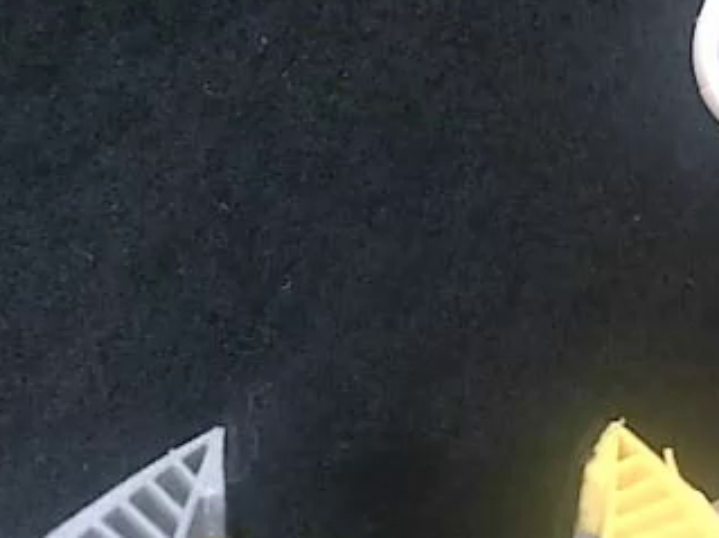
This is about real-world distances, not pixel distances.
**Question:** Compute the norm of the vector from point (485, 341) to point (494, 298).
**Answer:** Approximately 8 millimeters.

**Question:** Which lies at the greater depth: point (122, 516) or point (494, 298)?
**Answer:** Point (494, 298).

**Question:** depth from camera for point (318, 516)
**Answer:** I'd estimate 170 millimeters.

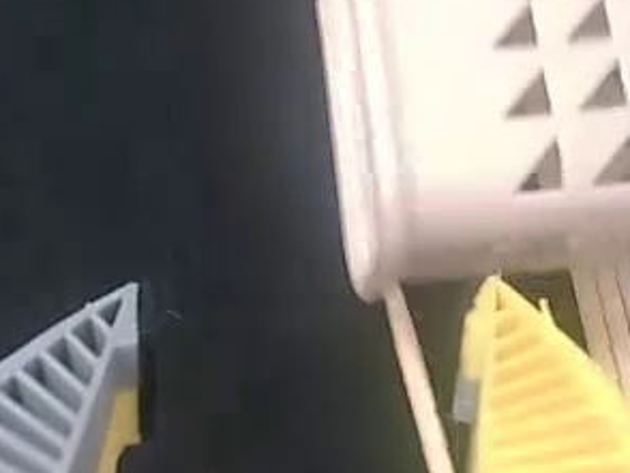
**Question:** Compute the norm of the vector from point (223, 105) to point (406, 471).
**Answer:** Approximately 105 millimeters.

**Question:** Which lies at the greater depth: point (198, 148) or point (498, 467)?
**Answer:** Point (198, 148).

**Question:** depth from camera for point (223, 105)
**Answer:** I'd estimate 262 millimeters.

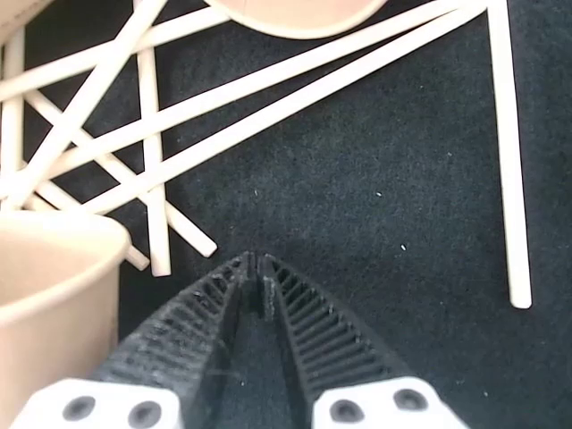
**Question:** Compute the norm of the vector from point (195, 123) to point (430, 173).
**Answer:** Approximately 85 millimeters.

**Question:** Which lies at the greater depth: point (388, 100) or point (331, 309)?
**Answer:** Point (388, 100).

**Question:** depth from camera for point (430, 173)
**Answer:** I'd estimate 142 millimeters.

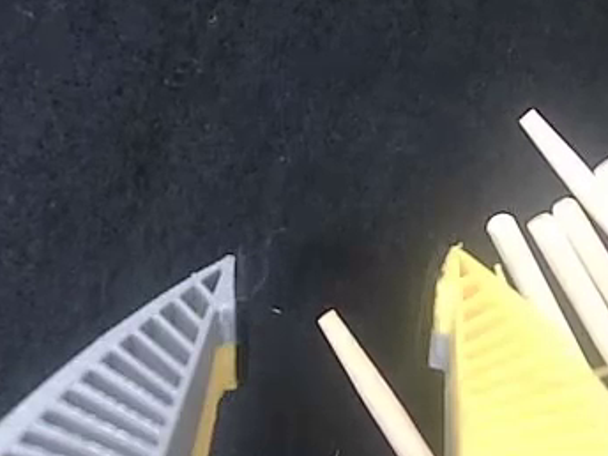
**Question:** Compute the norm of the vector from point (395, 241) to point (285, 92).
**Answer:** Approximately 35 millimeters.

**Question:** Which lies at the greater depth: point (158, 287) or point (522, 370)?
**Answer:** Point (158, 287).

**Question:** depth from camera for point (395, 241)
**Answer:** I'd estimate 152 millimeters.

